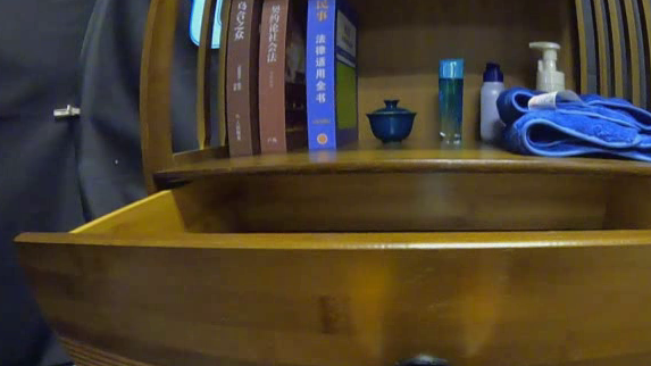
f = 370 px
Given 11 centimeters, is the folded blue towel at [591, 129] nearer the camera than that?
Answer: Nope
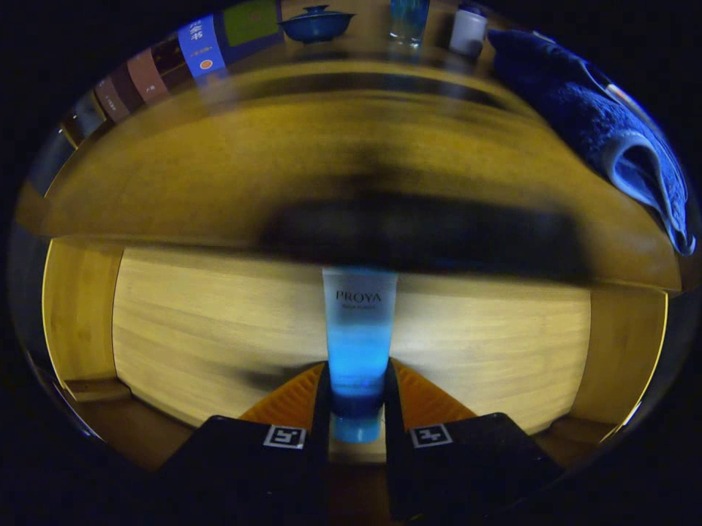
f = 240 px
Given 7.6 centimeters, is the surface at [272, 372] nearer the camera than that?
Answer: Nope
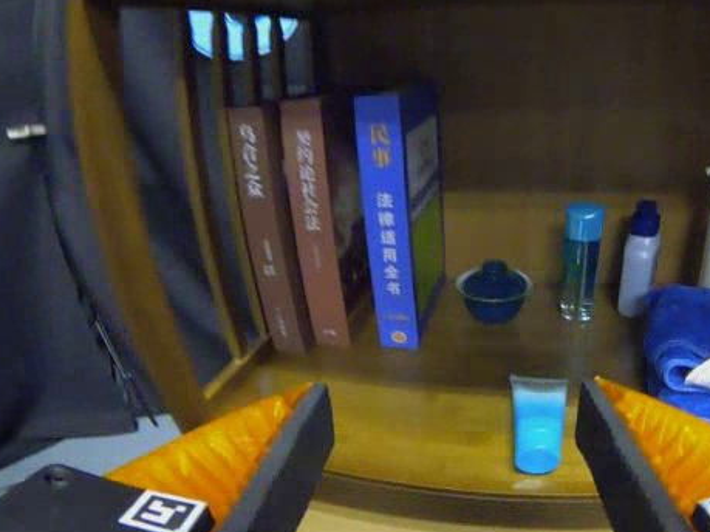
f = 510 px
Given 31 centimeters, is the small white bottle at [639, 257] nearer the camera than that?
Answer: Nope
